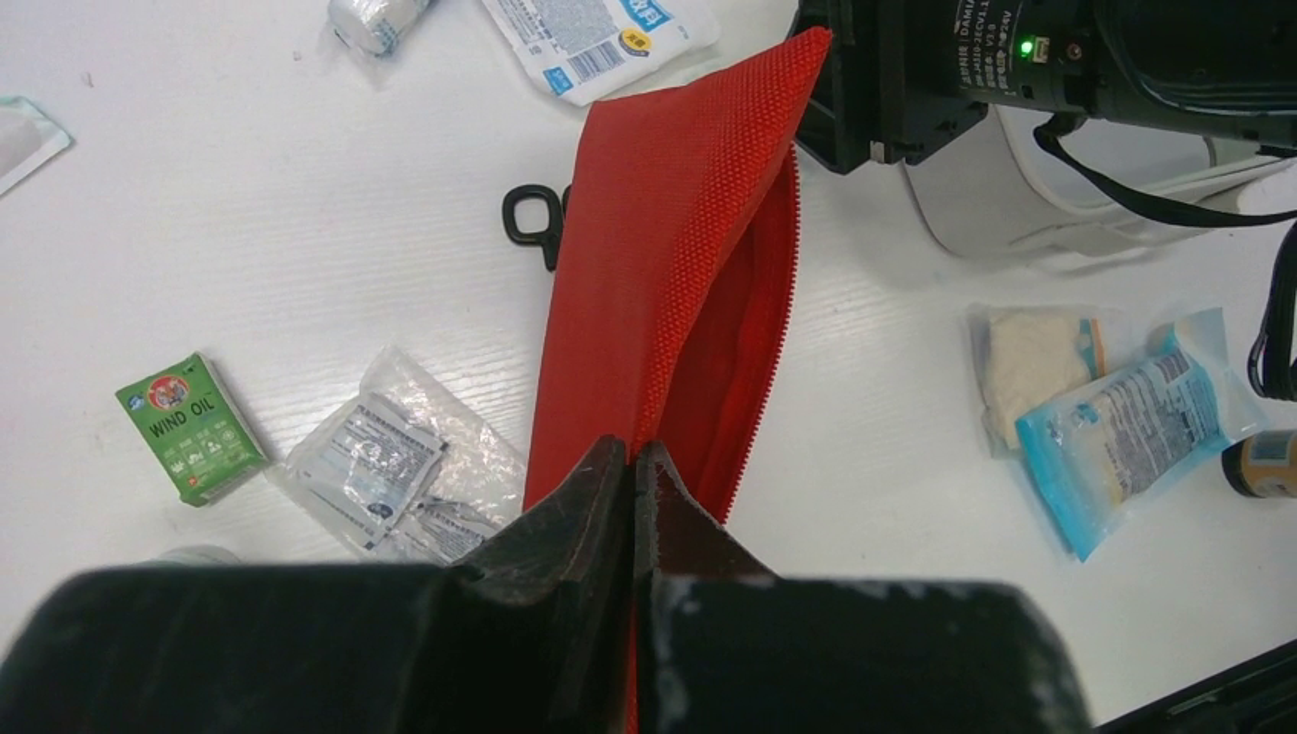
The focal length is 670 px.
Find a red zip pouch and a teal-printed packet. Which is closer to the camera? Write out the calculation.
Red zip pouch: at (678, 256), depth ≈ 13.1 cm
Teal-printed packet: at (1118, 436), depth ≈ 40.1 cm
Compare the depths: 13.1 < 40.1
Answer: red zip pouch
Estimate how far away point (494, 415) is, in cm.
33.2
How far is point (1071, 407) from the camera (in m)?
0.396
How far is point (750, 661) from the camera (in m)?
0.030
